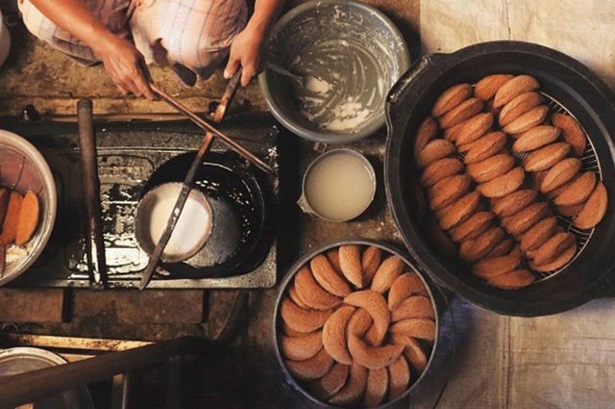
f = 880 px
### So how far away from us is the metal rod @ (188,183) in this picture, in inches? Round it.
The depth of the metal rod @ (188,183) is 53 in.

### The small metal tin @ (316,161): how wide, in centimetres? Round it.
To grasp the small metal tin @ (316,161), the gripper must open about 12 cm.

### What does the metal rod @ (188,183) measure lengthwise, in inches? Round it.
The overall length of the metal rod @ (188,183) works out to 14 in.

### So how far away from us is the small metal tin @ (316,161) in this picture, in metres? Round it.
The small metal tin @ (316,161) appears at a camera distance of 1.50 m.

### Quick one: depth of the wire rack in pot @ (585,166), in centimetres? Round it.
The wire rack in pot @ (585,166) lies at roughly 137 cm from the camera.

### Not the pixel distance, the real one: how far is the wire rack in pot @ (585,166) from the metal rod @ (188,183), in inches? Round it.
The straight-line distance between the wire rack in pot @ (585,166) and the metal rod @ (188,183) is 24 in.

